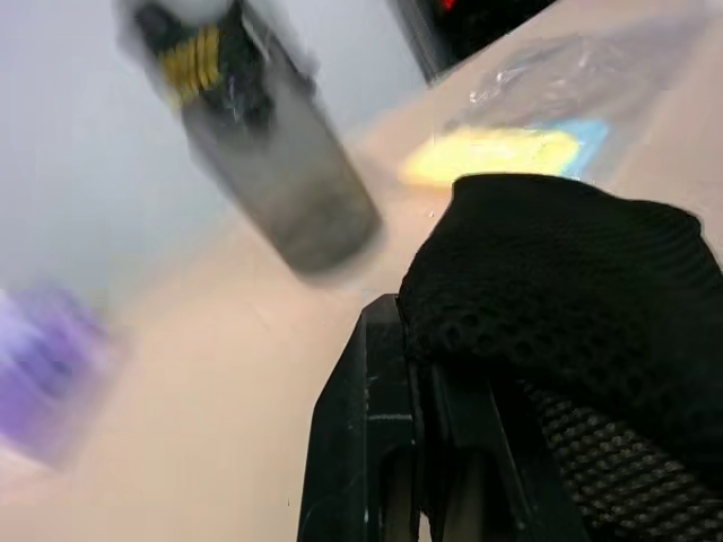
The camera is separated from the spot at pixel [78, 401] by 32.0 cm.
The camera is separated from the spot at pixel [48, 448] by 29.4 cm.
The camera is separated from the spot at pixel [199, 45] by 23.4 cm.
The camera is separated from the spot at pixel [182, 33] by 22.9 cm.
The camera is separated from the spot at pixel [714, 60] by 30.4 cm.
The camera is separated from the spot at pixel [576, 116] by 32.0 cm.
